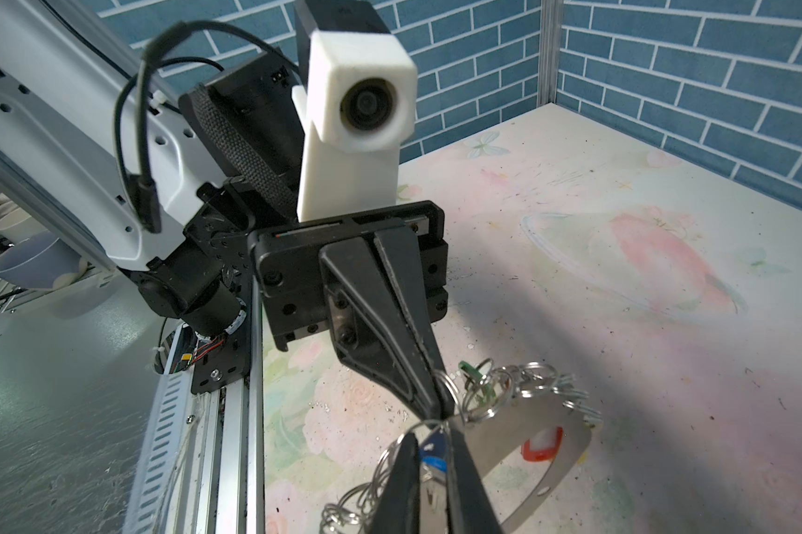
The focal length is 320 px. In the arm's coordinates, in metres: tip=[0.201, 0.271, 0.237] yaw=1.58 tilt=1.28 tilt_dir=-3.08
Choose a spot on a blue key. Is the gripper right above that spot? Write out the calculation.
Blue key: at (433, 451)
Spot straight below the gripper: below the image
Offset right in the image ≈ 0.005 m
Offset up in the image ≈ -0.006 m, ignoring height (the point only appears above the landing spot because of the viewpoint)
Image right, in the arm's axes = (cos(yaw), sin(yaw)) = (cos(1.58), sin(1.58)) = (-0.009, 1.000)
Image up, in the arm's axes = (-sin(yaw), cos(yaw)) = (-1.000, -0.009)
Move = offset right × image right + offset up × image up = 0.005 × (-0.009, 1.000) + (-0.006) × (-1.000, -0.009) = (0.006, 0.005) m
New position = tip + move = (0.201, 0.271) + (0.006, 0.005) = (0.207, 0.276) m
Length of the move = √(0.006² + 0.005²) = 0.008 m
Lined up (within 0.02 m)? 0.008 < 0.02, so yes
